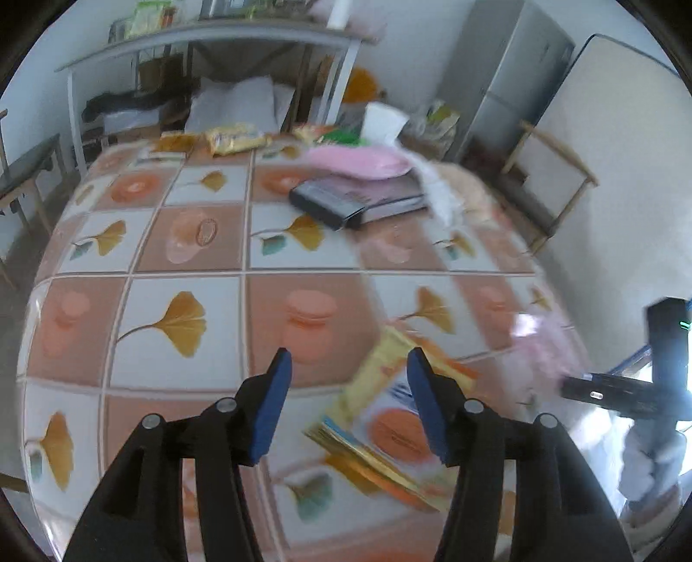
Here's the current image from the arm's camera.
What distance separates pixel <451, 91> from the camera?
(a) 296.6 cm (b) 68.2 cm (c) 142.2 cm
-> (c) 142.2 cm
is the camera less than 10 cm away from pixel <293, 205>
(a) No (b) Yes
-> (a) No
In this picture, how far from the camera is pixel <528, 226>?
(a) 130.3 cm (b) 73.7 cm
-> (b) 73.7 cm
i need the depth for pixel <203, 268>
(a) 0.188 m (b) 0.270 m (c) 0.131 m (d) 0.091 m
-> (a) 0.188 m
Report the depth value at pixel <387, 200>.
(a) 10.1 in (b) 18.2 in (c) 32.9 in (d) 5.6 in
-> (a) 10.1 in
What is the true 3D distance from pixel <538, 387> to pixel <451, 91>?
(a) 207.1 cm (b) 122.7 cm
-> (a) 207.1 cm
